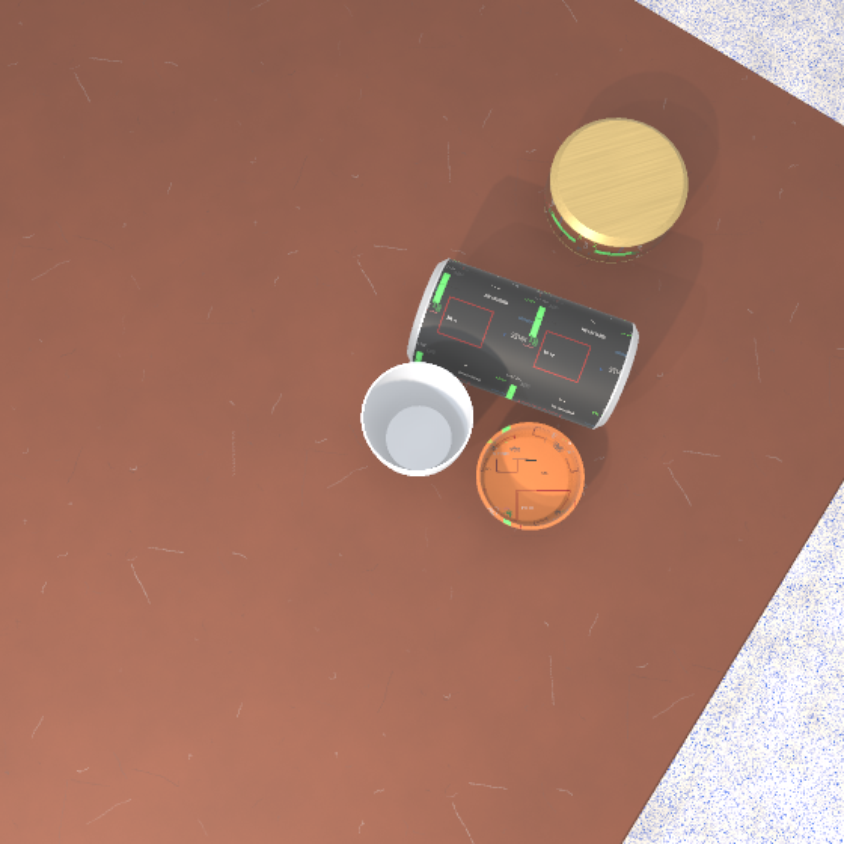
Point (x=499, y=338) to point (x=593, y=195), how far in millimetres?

119 mm

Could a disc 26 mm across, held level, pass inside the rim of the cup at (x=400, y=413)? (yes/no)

Yes

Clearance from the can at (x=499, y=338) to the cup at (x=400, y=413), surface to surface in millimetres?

11 mm

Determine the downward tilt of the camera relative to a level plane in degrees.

80 deg

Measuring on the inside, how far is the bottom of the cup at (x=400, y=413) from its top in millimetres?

74 mm

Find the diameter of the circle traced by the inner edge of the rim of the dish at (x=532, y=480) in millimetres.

60 mm

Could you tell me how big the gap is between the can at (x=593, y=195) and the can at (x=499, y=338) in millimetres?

44 mm

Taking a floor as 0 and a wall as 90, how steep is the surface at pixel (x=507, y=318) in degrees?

2 deg

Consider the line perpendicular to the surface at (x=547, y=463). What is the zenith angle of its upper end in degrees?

0 deg

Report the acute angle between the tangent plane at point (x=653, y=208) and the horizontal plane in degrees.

0 deg

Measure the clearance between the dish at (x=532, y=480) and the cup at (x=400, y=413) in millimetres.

14 mm

